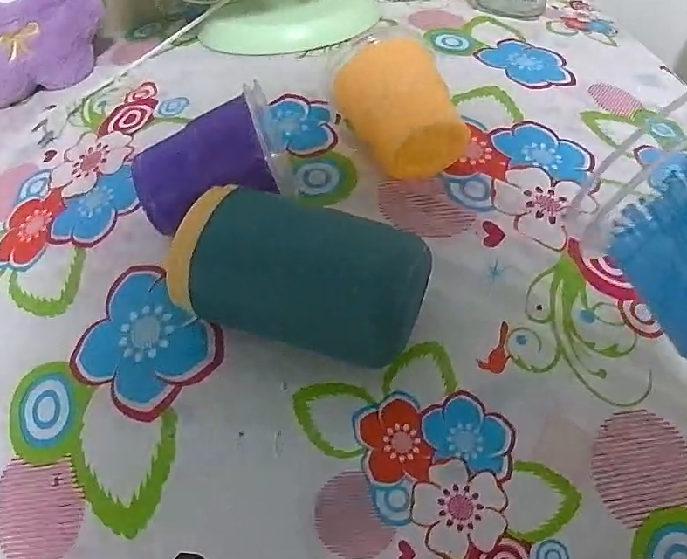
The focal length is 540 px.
[request] Work out how far the surface at [202, 482] is from the camera's viewpoint. Measure in millimetres.
[reply] Approx. 217 mm.
[request] Compare the depth of the surface at [109, 234] and the surface at [168, 77]; which is closer to the camera?
[reply] The surface at [109, 234].
[request] Range to the surface at [373, 333] (millimetres)?
[reply] Approx. 218 mm.
[request] whats closer to the camera the surface at [169, 461] or the surface at [0, 254]
[reply] The surface at [169, 461].
[request] What's the depth of the surface at [166, 541] in this frame (millimetres)?
[reply] Approx. 200 mm.
